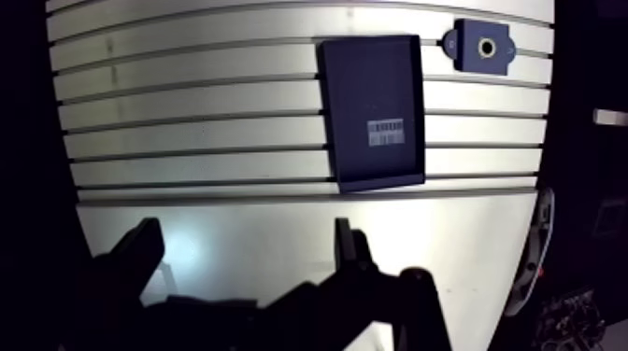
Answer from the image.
Operator: Is the small white label small enough across to fit a 2 inches opening? Write 1 for yes and 0 for no.
Robot: 1
Operator: Estimate how far from the lens the small white label is. A rough figure will do.
Robot: 19 inches
